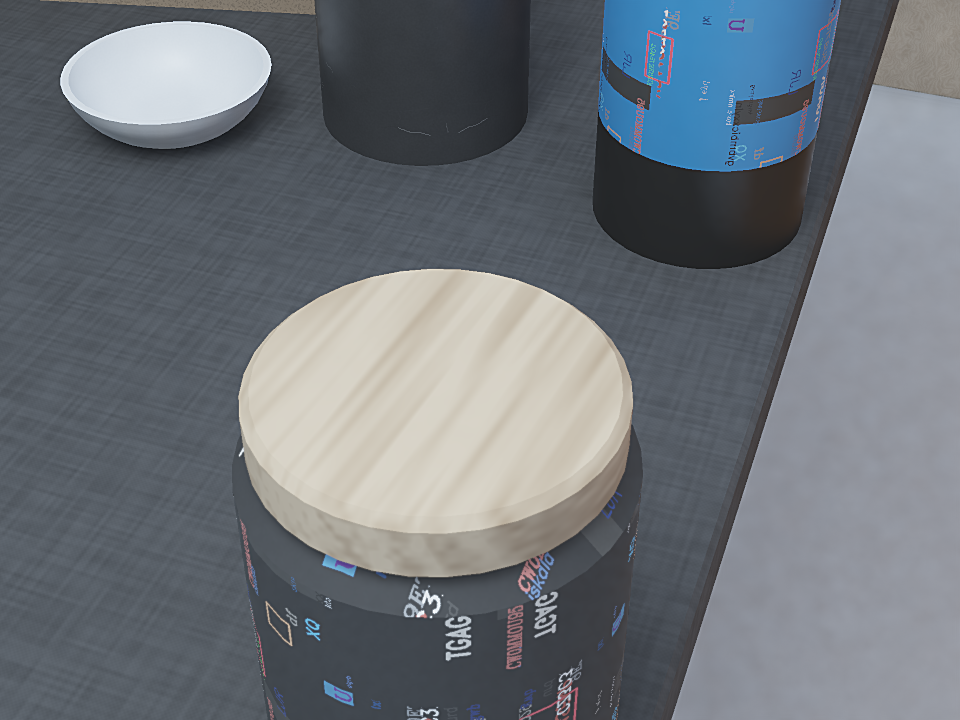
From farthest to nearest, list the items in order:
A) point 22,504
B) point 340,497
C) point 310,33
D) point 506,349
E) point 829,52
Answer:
point 310,33, point 829,52, point 22,504, point 506,349, point 340,497

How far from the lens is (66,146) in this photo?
558mm

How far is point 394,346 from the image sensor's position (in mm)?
277

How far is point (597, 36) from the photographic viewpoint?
2.059ft

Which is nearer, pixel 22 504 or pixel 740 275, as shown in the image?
pixel 22 504

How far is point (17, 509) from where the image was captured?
0.41 meters

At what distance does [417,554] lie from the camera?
24.6 centimetres

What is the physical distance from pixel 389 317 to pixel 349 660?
66 millimetres

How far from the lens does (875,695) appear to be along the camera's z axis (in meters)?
1.17

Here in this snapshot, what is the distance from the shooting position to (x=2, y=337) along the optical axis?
0.47 m

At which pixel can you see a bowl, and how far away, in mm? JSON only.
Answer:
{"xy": [167, 82], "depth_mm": 586}

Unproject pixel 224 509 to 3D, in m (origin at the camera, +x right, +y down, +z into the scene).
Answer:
(-0.073, 0.043, 0.411)

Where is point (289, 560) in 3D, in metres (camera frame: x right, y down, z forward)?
(-0.034, 0.036, 0.260)

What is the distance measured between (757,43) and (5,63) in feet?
1.08

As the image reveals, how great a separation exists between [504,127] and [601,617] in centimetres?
31.2

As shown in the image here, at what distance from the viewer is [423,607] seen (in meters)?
0.25

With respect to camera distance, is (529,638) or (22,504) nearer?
(529,638)

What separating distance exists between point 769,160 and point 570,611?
251 mm
